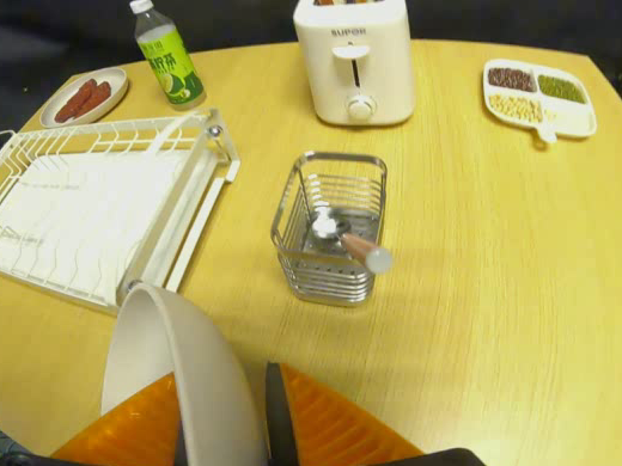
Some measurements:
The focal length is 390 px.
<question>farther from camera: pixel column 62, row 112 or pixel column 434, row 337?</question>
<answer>pixel column 62, row 112</answer>
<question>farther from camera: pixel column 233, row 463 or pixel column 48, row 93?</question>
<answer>pixel column 48, row 93</answer>
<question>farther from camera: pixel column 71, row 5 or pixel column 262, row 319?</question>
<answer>pixel column 71, row 5</answer>
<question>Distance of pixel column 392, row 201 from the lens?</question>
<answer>39.9 cm</answer>
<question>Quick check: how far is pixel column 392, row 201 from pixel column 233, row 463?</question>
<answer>34.9 cm</answer>
